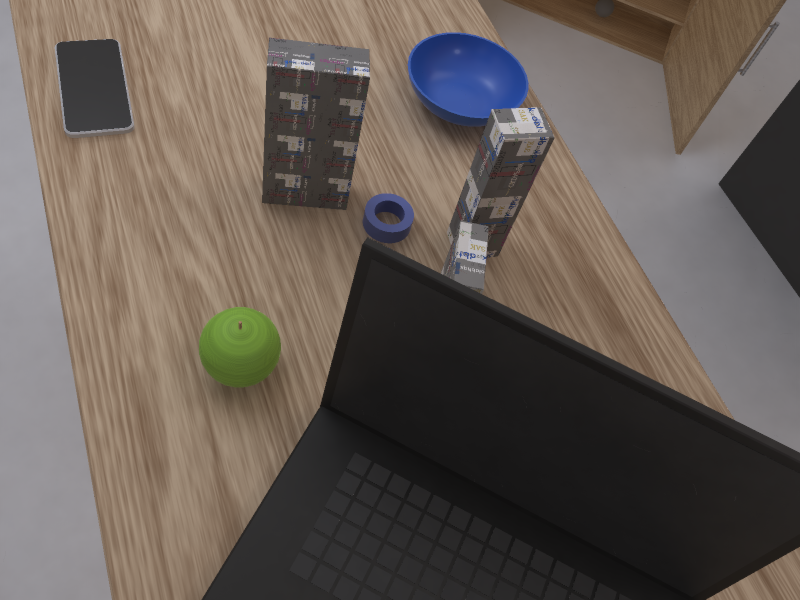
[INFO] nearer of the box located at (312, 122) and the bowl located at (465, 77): The box
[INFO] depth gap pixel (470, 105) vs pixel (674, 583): 0.301 m
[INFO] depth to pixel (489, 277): 0.796 m
